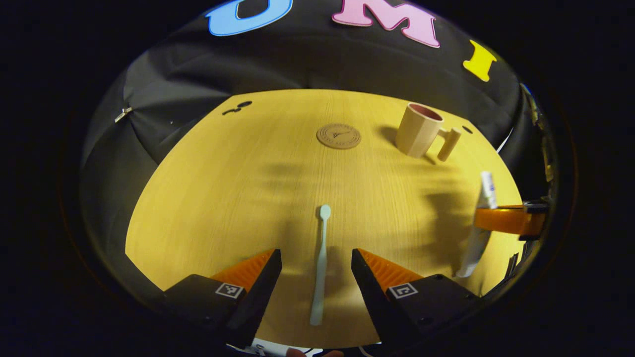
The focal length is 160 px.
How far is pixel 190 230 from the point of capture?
17.8cm

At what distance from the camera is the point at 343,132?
338 mm

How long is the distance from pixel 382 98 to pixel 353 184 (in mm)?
510

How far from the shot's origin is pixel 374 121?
38.2 cm

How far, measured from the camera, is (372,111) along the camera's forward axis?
0.424 m

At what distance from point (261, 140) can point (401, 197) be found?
303 mm

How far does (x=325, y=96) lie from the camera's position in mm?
497

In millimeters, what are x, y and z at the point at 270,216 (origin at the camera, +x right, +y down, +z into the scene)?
(-64, 56, 206)

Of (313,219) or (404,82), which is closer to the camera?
(313,219)

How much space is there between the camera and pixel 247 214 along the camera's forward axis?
0.678 feet

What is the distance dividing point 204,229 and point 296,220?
14.4 cm

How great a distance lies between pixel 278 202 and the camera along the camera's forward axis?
0.727ft

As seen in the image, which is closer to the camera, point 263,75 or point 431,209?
point 431,209

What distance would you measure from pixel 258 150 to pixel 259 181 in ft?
0.296

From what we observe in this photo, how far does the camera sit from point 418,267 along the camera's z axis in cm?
15.2

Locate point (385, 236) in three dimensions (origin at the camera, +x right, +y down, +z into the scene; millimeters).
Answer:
(91, 85, 187)

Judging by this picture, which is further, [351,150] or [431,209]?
[351,150]

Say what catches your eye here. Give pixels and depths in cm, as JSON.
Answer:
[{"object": "counter", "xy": [223, 189], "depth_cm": 23.4}, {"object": "toothbrush", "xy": [320, 265], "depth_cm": 16.0}]
